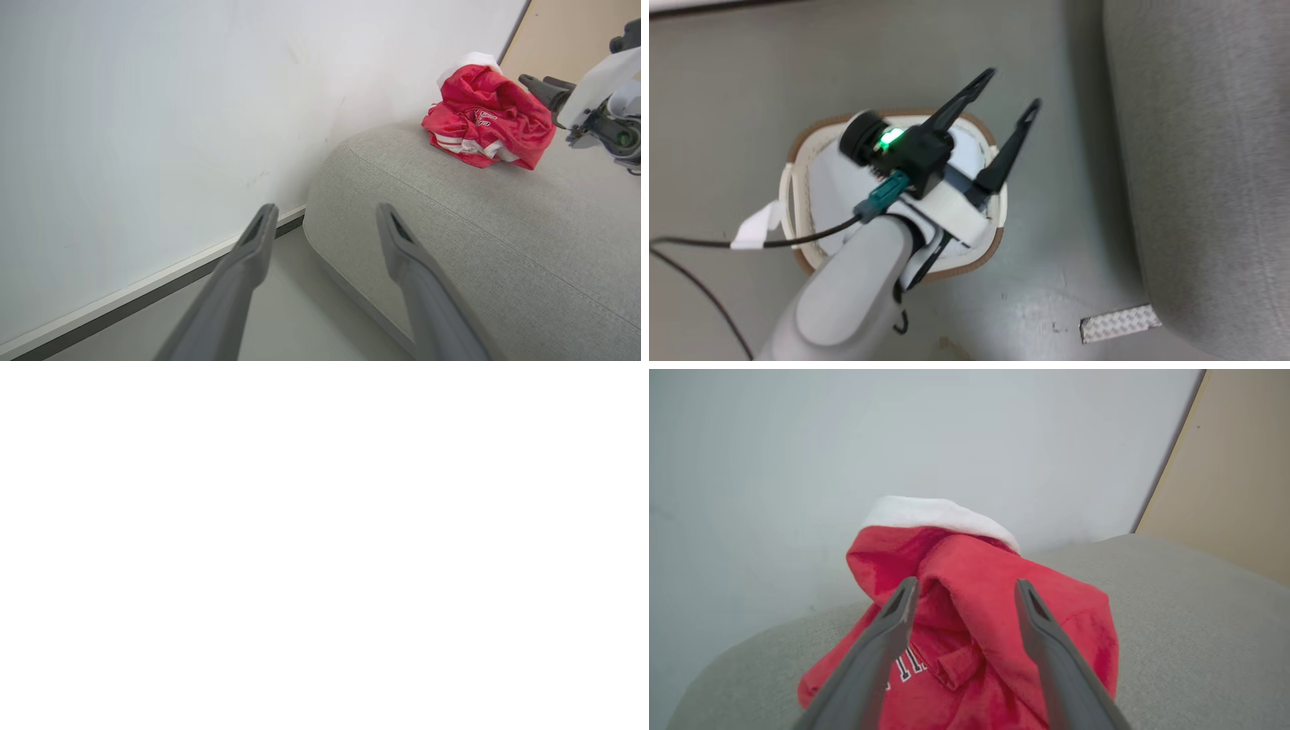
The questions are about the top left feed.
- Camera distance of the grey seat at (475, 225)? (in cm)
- Close to 30.6cm.
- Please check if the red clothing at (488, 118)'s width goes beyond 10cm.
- yes
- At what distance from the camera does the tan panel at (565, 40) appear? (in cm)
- About 88.6cm.
